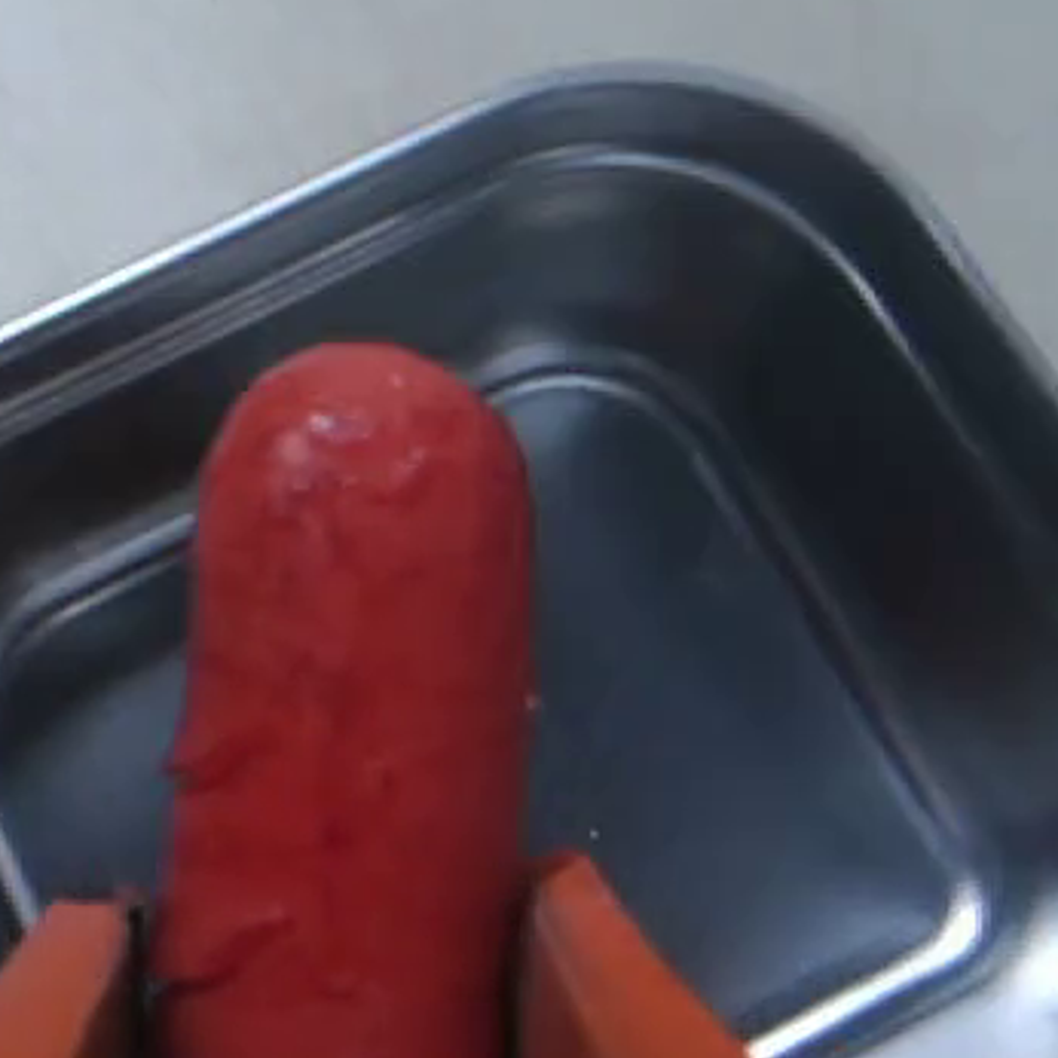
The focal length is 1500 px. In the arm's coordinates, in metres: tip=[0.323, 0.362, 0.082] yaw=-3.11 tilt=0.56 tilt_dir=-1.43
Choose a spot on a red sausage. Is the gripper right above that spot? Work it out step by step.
Red sausage: at (340, 848)
Where the gripper would land: (368, 958)
Offset right in the image ~ 0.001 m
Offset up in the image ~ 0.011 m
Image right, in the arm's axes = (cos(yaw), sin(yaw)) = (cos(-3.11), sin(-3.11)) = (-1.000, -0.032)
Image up, in the arm's axes = (-sin(yaw), cos(yaw)) = (0.032, -1.000)
Move = offset right * image right + offset up * image up = 0.001 * (-1.000, -0.032) + 0.011 * (0.032, -1.000) = (-0.001, -0.011) m
Target = tip + move = (0.323, 0.362) + (-0.001, -0.011) = (0.322, 0.351) m
Distance to move = sqrt((-0.001)**2 + (-0.011)**2) = 0.011 m
Lined up (within 0.02 m)? 0.011 < 0.02, so yes
